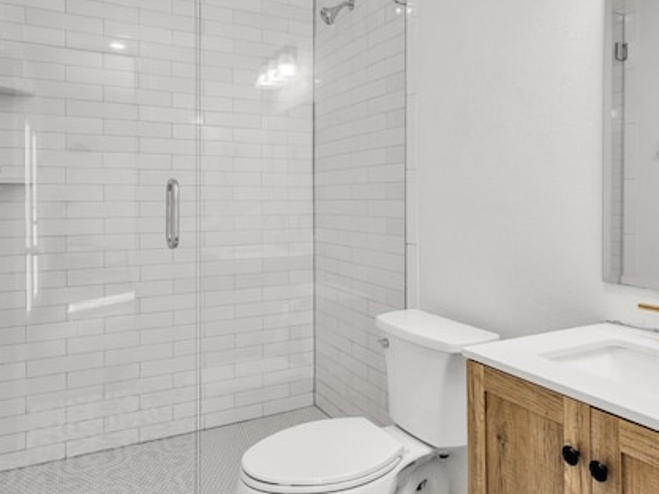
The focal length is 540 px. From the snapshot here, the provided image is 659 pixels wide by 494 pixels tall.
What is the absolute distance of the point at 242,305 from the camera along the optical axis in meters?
2.68

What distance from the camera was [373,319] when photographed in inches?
95.5

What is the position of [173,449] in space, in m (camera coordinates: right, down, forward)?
(-0.67, 0.87, 2.49)

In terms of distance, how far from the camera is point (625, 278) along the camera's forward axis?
137 cm

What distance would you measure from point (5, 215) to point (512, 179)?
198cm

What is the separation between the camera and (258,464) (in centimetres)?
161

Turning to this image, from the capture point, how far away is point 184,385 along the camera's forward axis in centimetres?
260

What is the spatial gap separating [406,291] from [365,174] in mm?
561

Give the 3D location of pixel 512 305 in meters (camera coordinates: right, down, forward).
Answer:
(0.58, 0.18, 1.71)

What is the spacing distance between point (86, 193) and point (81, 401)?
89cm

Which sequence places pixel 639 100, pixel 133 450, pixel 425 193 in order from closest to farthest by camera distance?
pixel 639 100 < pixel 425 193 < pixel 133 450

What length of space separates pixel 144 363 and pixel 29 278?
0.61m

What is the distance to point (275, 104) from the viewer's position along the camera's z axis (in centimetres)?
265

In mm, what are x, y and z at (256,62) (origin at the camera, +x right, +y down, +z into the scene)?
(-349, -897, 2593)

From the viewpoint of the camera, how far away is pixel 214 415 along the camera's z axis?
262 cm

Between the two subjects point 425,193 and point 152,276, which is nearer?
point 425,193

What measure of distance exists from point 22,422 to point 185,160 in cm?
127

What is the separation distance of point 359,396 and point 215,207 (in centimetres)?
109

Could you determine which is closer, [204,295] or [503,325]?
[503,325]

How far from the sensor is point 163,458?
243cm

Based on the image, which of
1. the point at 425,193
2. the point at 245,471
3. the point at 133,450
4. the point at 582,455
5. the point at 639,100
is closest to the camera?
the point at 582,455

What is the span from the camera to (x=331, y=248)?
8.70 feet
